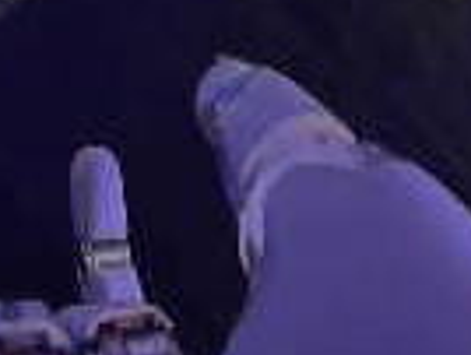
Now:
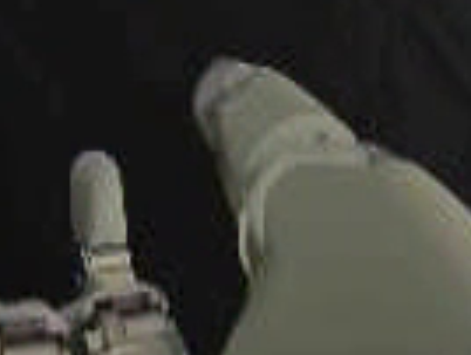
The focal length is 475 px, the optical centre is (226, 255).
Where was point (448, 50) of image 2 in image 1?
[421, 126]
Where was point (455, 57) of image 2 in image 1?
[429, 132]
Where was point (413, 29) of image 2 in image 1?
[386, 107]
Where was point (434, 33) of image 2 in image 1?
[407, 110]
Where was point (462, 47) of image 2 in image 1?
[436, 121]
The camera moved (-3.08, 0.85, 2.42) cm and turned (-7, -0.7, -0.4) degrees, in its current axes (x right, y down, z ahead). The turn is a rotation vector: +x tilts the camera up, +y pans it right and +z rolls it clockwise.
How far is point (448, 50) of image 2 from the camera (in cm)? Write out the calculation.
Match in image 1: (421, 126)
Lens distortion: too large to triangulate
Estimated depth ~ 93.3 cm
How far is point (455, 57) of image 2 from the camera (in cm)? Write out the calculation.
Match in image 1: (429, 132)
Lens distortion: too large to triangulate
Estimated depth ~ 93.9 cm
